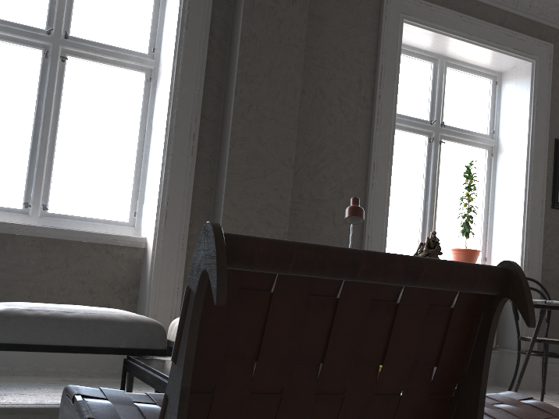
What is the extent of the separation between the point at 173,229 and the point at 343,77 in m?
1.70

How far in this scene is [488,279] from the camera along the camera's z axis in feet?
3.39

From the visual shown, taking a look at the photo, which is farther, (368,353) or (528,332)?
(528,332)

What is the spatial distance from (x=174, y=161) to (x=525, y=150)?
121 inches

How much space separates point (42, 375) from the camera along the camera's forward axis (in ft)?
13.9

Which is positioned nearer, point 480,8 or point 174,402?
point 174,402

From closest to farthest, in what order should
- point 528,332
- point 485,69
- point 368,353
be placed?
point 368,353, point 528,332, point 485,69

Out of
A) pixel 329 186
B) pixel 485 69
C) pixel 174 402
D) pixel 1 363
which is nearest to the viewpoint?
pixel 174 402

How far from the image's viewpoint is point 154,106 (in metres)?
4.80

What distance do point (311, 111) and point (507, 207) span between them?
2.11m

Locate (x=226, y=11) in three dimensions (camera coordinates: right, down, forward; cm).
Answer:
(-36, -133, 470)

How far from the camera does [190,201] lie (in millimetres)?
4468

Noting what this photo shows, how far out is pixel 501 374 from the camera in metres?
5.67

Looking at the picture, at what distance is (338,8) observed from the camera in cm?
508

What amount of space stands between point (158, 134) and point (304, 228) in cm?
118

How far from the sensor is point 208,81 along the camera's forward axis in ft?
15.1

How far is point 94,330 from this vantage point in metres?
3.13

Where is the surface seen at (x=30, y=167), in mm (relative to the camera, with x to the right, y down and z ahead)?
(-1574, -266, 4491)

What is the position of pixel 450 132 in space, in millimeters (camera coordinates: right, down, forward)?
(1470, -666, 5904)

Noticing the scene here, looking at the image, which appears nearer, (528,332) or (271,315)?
(271,315)

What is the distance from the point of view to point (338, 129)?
16.4 ft

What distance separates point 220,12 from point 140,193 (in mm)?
1328

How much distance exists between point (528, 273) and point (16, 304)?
4101 mm
